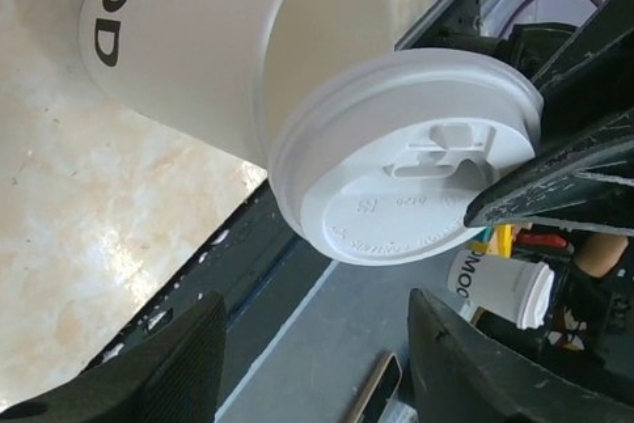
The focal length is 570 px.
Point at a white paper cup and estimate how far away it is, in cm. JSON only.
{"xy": [216, 33], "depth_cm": 18.2}
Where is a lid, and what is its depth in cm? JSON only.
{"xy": [402, 138], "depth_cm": 15.4}
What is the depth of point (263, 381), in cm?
44.3
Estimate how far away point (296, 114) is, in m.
0.163
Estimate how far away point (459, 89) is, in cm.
15.6
